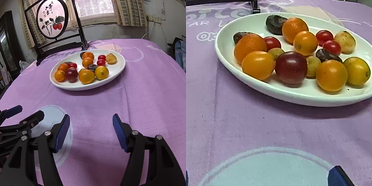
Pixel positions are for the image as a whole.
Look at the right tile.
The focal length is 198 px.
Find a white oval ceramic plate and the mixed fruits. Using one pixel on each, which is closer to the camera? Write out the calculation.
White oval ceramic plate: pixel (321, 98), depth ~ 17.8 cm
Mixed fruits: pixel (291, 67), depth ~ 21.2 cm
Comparison: 17.8 < 21.2
Closer: white oval ceramic plate
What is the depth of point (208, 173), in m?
0.160
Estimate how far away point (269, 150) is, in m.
0.178
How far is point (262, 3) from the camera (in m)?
0.470
